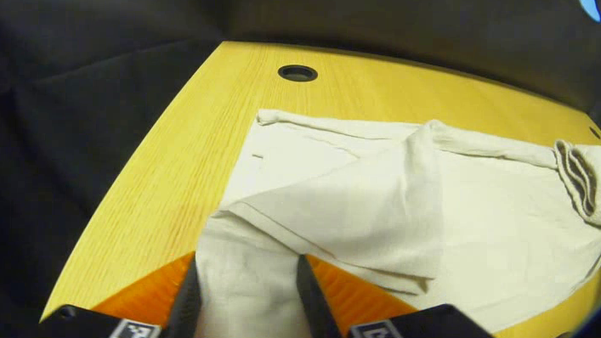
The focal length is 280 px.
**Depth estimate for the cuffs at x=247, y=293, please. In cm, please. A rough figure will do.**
13 cm.

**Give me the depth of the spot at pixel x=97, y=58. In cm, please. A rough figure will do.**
32 cm.

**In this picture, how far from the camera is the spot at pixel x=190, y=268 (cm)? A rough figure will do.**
12 cm.

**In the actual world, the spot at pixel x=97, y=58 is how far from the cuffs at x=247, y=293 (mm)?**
462 mm.

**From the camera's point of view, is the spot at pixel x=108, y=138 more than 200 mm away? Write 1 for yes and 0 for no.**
1

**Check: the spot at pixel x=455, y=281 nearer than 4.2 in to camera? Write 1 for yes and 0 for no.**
0

